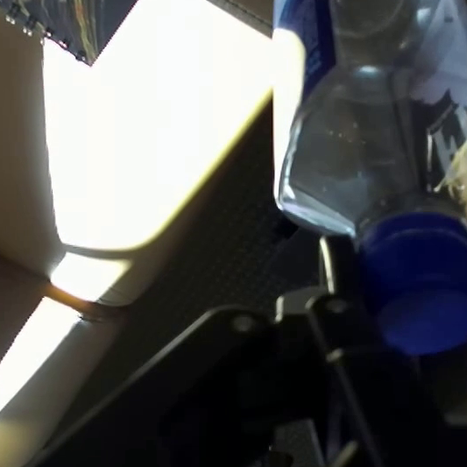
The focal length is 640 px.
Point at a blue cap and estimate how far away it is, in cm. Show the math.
Location: (420, 259)
Edges: (411, 213), (434, 352)
Size in pixels = sqrt((434 - 411)**2 + (352 - 213)**2) = 141 px
True size ~ 3.5 cm
Distance from the camera = focal length * true size / size in pixels = 640 * 3.5 / 141 = 15.9 cm
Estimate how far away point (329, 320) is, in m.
0.122
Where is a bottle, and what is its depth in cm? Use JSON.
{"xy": [399, 130], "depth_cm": 17.6}
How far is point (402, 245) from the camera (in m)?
0.151
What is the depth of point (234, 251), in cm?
135.8
